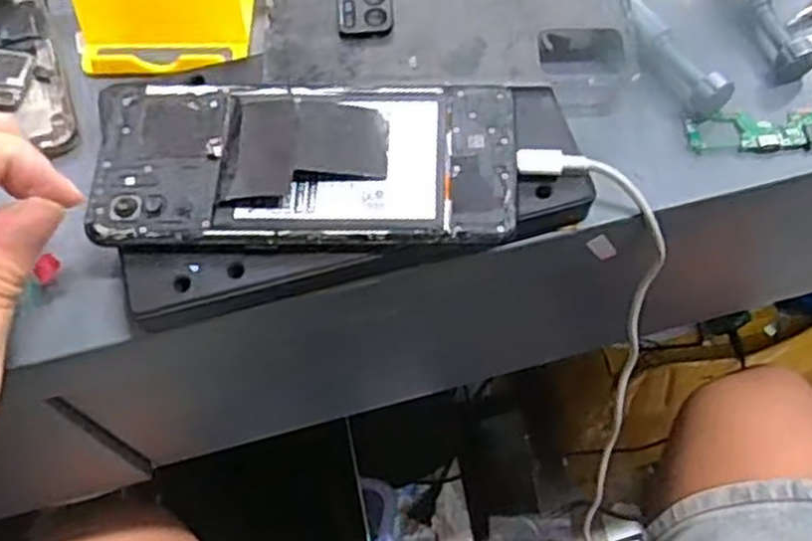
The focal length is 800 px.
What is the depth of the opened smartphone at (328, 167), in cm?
30.6
